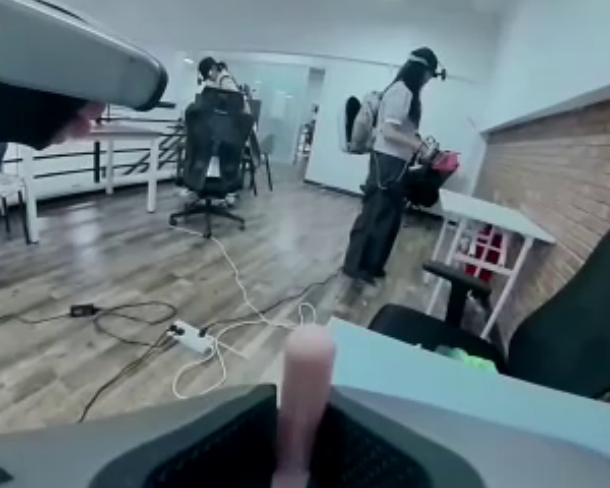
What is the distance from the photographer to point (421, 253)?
2.63 metres

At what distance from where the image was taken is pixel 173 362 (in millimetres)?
1162

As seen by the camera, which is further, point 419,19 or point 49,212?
point 419,19

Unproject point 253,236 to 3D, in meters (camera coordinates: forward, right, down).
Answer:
(2.472, -0.423, -0.056)

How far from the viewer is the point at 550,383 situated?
588 millimetres

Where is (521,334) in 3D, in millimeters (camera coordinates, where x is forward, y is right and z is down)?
(786, 639, 275)

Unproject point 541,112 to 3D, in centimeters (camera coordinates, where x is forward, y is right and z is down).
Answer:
(146.6, 141.9, -76.3)

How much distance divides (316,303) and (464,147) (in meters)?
3.13

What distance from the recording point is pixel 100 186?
2739 mm

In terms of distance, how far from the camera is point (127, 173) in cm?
320.1

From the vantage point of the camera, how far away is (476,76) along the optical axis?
3.29m

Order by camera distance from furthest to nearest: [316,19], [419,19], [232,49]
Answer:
[232,49] → [316,19] → [419,19]

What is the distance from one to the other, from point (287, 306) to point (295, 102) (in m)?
3.84

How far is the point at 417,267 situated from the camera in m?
2.34

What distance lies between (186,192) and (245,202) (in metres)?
0.69

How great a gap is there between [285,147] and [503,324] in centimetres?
413.0

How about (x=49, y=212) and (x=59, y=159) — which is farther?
(x=59, y=159)

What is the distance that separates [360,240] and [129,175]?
9.017ft

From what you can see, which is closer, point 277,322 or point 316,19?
point 277,322

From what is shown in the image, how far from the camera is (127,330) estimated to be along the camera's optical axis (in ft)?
4.12

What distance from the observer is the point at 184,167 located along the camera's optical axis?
87.15 inches

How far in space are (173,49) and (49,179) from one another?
11.854 feet

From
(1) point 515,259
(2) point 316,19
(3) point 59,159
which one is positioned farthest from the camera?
(2) point 316,19
